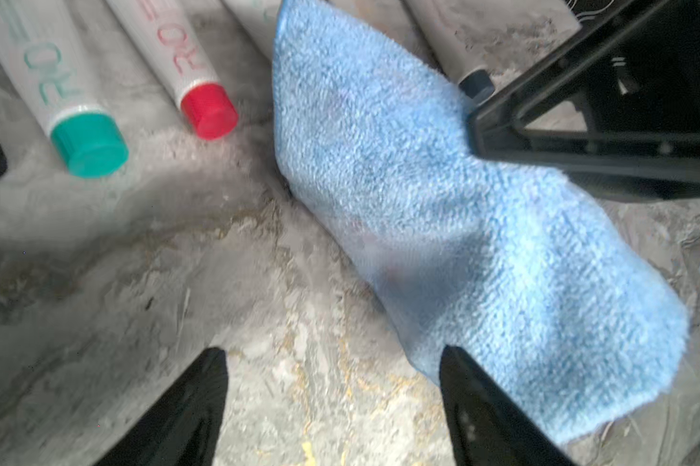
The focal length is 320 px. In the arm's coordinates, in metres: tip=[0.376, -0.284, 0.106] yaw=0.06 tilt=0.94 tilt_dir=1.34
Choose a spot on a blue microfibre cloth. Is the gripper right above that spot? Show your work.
Blue microfibre cloth: at (429, 194)
Spot straight below the gripper: (276, 358)
Offset right in the picture ≈ 0.045 m
Offset up in the picture ≈ 0.063 m
Picture right, in the arm's axes = (cos(yaw), sin(yaw)) = (cos(0.06), sin(0.06)) = (0.998, 0.060)
Picture up, in the arm's axes = (-sin(yaw), cos(yaw)) = (-0.060, 0.998)
Move = offset right * picture right + offset up * picture up = 0.045 * (0.998, 0.060) + 0.063 * (-0.060, 0.998) = (0.041, 0.066) m
Target = tip + move = (0.376, -0.284) + (0.041, 0.066) = (0.417, -0.218) m
Distance to move = sqrt(0.041^2 + 0.066^2) = 0.078 m
Lined up (within 0.02 m)? 0.078 >= 0.02, so no
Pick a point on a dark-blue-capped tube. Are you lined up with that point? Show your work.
Dark-blue-capped tube: at (429, 0)
Spot straight below the gripper: (276, 358)
Offset right in the picture ≈ 0.131 m
Offset up in the picture ≈ 0.311 m
Picture right, in the arm's axes = (cos(yaw), sin(yaw)) = (cos(0.06), sin(0.06)) = (0.998, 0.060)
Picture up, in the arm's axes = (-sin(yaw), cos(yaw)) = (-0.060, 0.998)
Move = offset right * picture right + offset up * picture up = 0.131 * (0.998, 0.060) + 0.311 * (-0.060, 0.998) = (0.112, 0.318) m
Target = tip + move = (0.376, -0.284) + (0.112, 0.318) = (0.488, 0.034) m
Distance to move = sqrt(0.112^2 + 0.318^2) = 0.337 m
Lined up (within 0.02 m)? 0.337 >= 0.02, so no
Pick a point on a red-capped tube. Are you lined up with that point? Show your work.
Red-capped tube: at (162, 24)
Spot straight below the gripper: (276, 358)
Offset right in the picture ≈ -0.087 m
Offset up in the picture ≈ 0.171 m
Picture right, in the arm's axes = (cos(yaw), sin(yaw)) = (cos(0.06), sin(0.06)) = (0.998, 0.060)
Picture up, in the arm's axes = (-sin(yaw), cos(yaw)) = (-0.060, 0.998)
Move = offset right * picture right + offset up * picture up = -0.087 * (0.998, 0.060) + 0.171 * (-0.060, 0.998) = (-0.097, 0.165) m
Target = tip + move = (0.376, -0.284) + (-0.097, 0.165) = (0.279, -0.119) m
Distance to move = sqrt((-0.097)^2 + 0.165^2) = 0.191 m
Lined up (within 0.02 m)? 0.191 >= 0.02, so no
